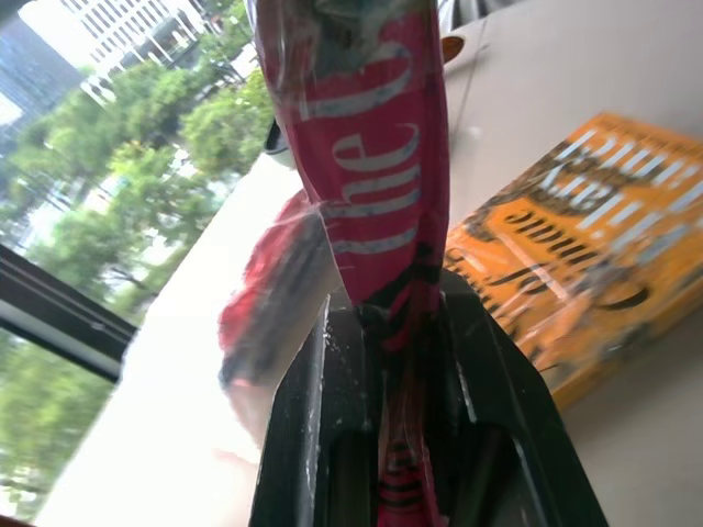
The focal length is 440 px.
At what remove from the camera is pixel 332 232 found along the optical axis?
61mm

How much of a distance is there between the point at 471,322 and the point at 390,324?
1.3cm

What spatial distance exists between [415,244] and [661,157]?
0.844 ft

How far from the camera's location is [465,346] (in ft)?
0.205

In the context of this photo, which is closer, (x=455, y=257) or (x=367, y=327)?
(x=367, y=327)

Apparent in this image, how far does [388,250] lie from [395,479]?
0.145 feet

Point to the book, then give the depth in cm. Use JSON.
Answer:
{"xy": [582, 236], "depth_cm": 23.4}

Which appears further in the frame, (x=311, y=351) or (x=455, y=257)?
(x=455, y=257)

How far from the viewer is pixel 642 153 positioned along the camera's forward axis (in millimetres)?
255

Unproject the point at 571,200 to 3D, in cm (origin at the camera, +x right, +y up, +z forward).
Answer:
(13.1, 3.9, 25.5)

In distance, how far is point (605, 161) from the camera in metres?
0.264

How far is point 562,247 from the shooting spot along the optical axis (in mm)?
235

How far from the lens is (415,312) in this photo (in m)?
0.066

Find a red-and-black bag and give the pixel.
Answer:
(274, 296)

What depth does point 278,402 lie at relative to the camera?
6.1cm

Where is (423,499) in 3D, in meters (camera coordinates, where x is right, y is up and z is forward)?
(0.013, -0.042, 0.078)

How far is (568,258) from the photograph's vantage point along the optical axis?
22.9cm

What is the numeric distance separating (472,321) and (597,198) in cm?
22.3
